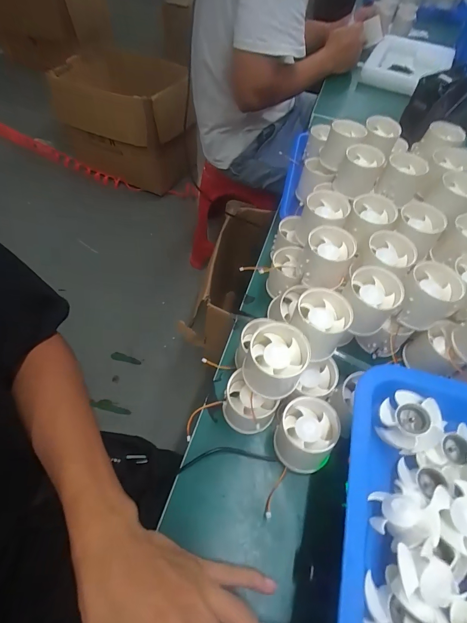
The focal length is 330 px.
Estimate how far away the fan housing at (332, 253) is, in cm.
36.6
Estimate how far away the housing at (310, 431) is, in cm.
31.1
